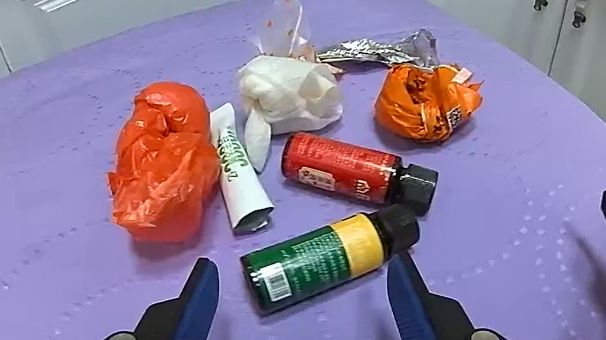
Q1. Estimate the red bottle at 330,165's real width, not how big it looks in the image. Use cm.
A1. I'd say 2.3cm.

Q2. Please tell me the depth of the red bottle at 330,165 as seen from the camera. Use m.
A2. The camera is 0.175m from the red bottle at 330,165.

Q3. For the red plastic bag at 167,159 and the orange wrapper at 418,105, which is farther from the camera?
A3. The orange wrapper is the farther one.

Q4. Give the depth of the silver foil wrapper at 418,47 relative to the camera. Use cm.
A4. 24.5cm.

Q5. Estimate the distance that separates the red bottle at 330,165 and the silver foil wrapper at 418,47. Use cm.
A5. ~12.4cm

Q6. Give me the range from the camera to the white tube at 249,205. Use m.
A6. Roughly 0.165m from the viewpoint.

